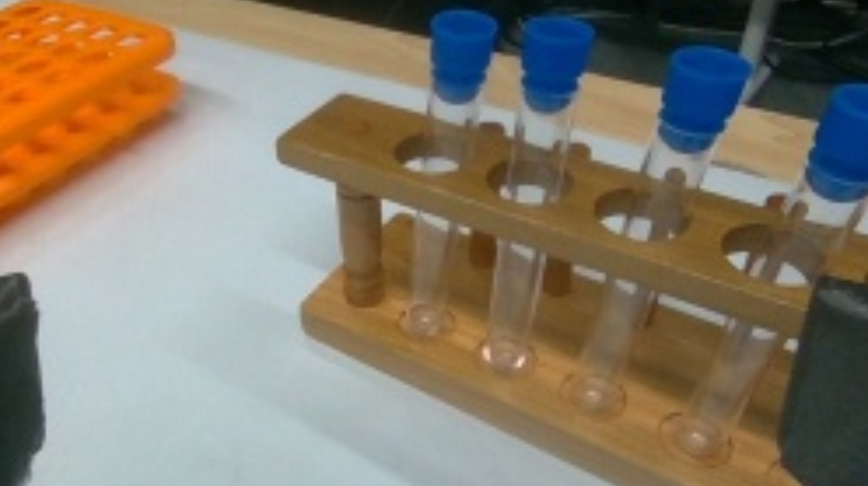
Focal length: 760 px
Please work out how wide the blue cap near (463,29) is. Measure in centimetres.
1.4 cm
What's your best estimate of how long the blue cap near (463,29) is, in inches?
0.9 in
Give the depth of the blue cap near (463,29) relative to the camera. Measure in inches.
7.6 in
